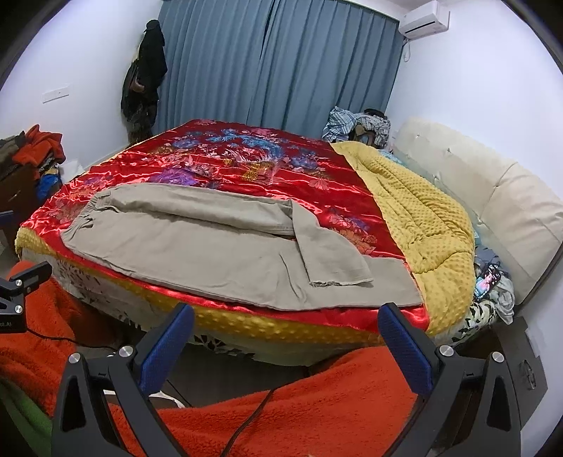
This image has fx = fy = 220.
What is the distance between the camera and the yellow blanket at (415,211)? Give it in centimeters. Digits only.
80.6
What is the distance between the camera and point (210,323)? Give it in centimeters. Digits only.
35.4
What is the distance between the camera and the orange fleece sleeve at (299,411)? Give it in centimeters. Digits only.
18.1
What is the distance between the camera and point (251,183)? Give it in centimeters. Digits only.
74.7
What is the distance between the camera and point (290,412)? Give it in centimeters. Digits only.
18.0
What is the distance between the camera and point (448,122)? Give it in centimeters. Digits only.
108.8
